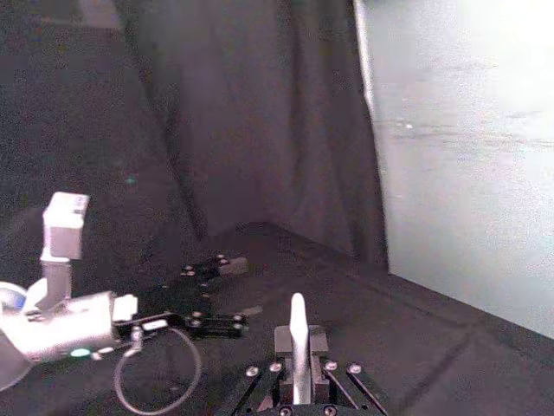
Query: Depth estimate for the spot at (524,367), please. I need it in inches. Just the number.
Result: 13.6
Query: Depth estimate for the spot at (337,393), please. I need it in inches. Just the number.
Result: 4.9
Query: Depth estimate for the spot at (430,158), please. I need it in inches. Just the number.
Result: 30.0
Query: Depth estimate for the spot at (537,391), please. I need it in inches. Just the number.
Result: 12.7
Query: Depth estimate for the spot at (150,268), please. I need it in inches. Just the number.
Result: 30.4
